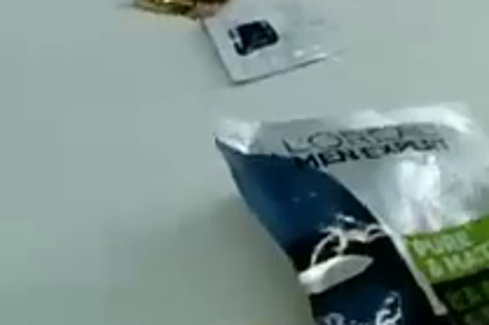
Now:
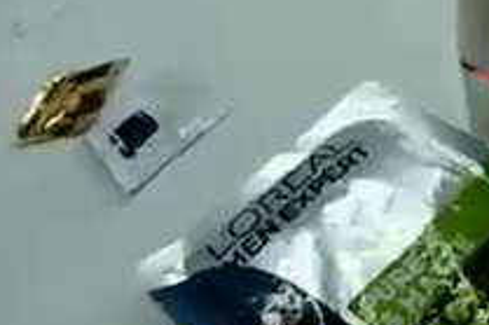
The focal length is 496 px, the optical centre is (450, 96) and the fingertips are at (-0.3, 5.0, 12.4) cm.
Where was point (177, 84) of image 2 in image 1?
[306, 12]
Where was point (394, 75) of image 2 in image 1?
[481, 101]
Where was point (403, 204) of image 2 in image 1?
[466, 194]
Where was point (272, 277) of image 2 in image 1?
[340, 187]
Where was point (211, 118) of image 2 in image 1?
[328, 51]
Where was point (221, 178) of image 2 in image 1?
[321, 102]
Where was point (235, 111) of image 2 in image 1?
[345, 54]
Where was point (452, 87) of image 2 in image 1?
out of view
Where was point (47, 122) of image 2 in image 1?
out of view
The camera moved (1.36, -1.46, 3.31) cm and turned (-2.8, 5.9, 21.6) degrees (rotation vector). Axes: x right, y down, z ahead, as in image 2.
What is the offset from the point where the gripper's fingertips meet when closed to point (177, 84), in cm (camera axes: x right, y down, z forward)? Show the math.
Same point in image 1: (306, 12)
Lens distortion: too large to triangulate
Depth ≈ 21.8 cm
Right of the camera ≈ -13.5 cm
Down from the camera ≈ -0.6 cm
Offset = (right, down, depth) − fingertips = (-13.5, -0.6, 21.8) − (-0.3, 5.0, 12.4) = (-13.2, -5.6, 9.4) cm
Would closing now pinch that exact spot? no
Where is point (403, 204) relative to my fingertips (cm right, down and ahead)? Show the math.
Same point in image 1: (466, 194)
Lens distortion: small
With the camera's turn undone = (466, 194) rotated by (2.8, -5.9, -21.6) degrees = (446, 166)
Disparity in x = 446 − 403 = 43 px
Pixels from centre = 446 − 450 = -4 px
Depth = (focal length × move right − pixels from centre × move ahead) ÷ disparity = (496 × 1.36 − (-4) × 3.31) ÷ 43 = (674.56 − (-13.24)) ÷ 43 = 687.8 ÷ 43 = 16.0 cm
Right of the camera = (x − centre x) × depth ÷ focal length = (403 − 450) × 16.0 ÷ 496 = -1.5 cm
Down from the camera = (y − centre y) × depth ÷ focal length = (204 − 96) × 16.0 ÷ 496 = 3.5 cm
Offset = (right, down, depth) − fingertips = (-1.5, 3.5, 16.0) − (-0.3, 5.0, 12.4) = (-1.2, -1.5, 3.6) cm
Would closing now pinch that exact spot? no
